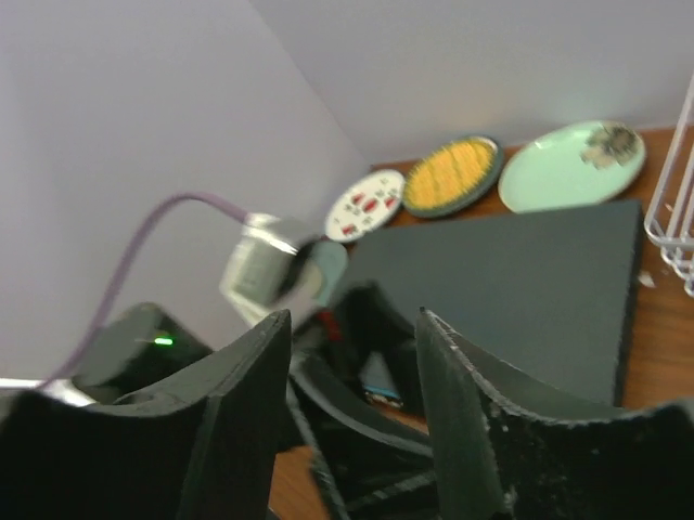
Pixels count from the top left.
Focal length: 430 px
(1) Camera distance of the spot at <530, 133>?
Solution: 28.6 in
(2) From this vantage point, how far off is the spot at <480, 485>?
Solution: 2.8 in
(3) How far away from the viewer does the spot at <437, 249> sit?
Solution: 24.9 in
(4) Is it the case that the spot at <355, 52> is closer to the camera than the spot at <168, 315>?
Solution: no
